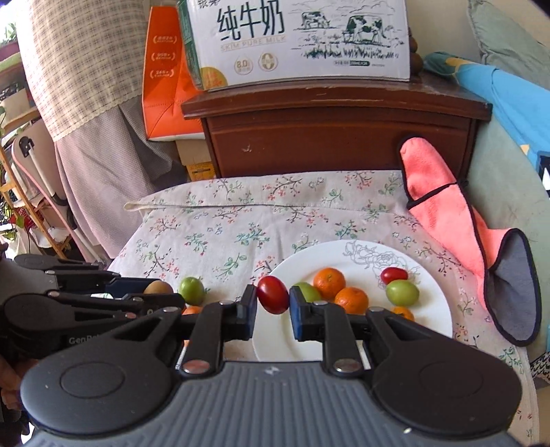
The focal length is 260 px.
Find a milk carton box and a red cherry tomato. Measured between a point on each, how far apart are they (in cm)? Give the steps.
Milk carton box: pixel (235, 42), depth ≈ 33.6 cm
Red cherry tomato: pixel (272, 291), depth ≈ 13.4 cm
Gap in the image plane ≈ 34.7 cm
Depth gap = 33.6 - 13.4 = 20.2 cm
Distance = sqrt(gap in the image plane^2 + depth gap^2) = sqrt(34.7^2 + 20.2^2) = 40.2 cm
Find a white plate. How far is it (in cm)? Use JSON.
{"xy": [361, 261], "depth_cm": 29.4}
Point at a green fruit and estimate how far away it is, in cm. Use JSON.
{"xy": [402, 292], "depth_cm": 23.2}
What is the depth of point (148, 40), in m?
0.410
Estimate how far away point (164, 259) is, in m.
0.358
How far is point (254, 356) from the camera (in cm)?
22.9
